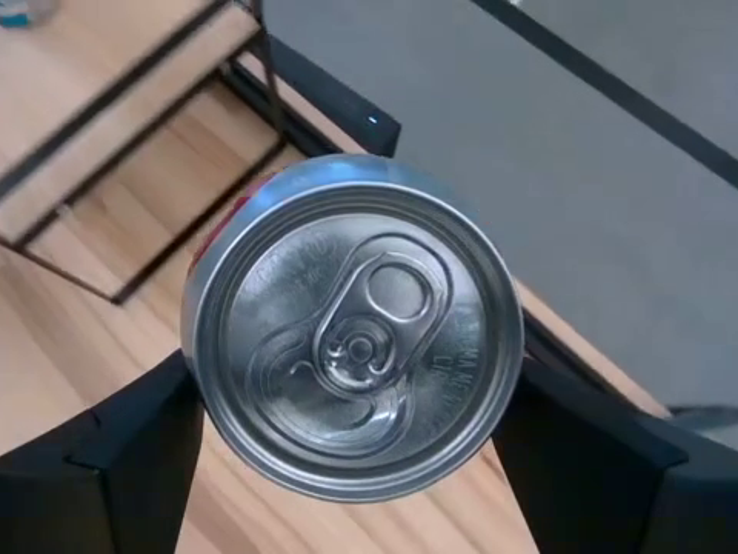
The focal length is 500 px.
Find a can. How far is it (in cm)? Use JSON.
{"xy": [354, 316], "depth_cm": 8.6}
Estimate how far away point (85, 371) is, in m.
0.403
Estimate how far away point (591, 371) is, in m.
0.371
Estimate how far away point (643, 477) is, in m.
0.061
